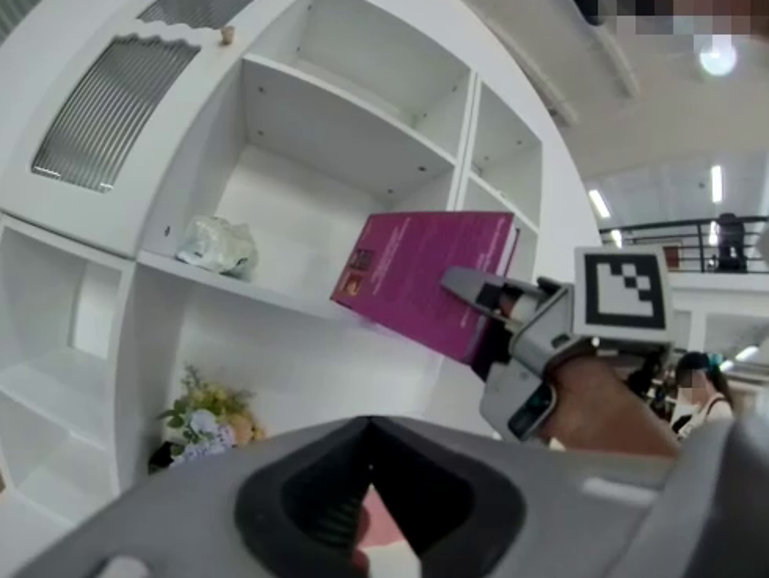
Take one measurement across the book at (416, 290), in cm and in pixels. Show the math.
Actual span ~ 15.7 cm
Edges: (398, 333), (450, 212)
Span in pixels = sqrt((450 - 398)**2 + (333 - 212)**2) = 132 px
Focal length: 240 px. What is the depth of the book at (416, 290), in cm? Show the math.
Distance from the camera = focal length * actual span / span in pixels = 240 * 15.7 / 132 = 28.5 cm
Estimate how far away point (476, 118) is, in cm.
39.5
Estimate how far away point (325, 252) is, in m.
0.54
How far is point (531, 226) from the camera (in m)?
0.47
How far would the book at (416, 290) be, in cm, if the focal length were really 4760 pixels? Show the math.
Distance from the camera = focal length * actual span / span in pixels = 4760 * 15.7 / 132 = 566.2 cm
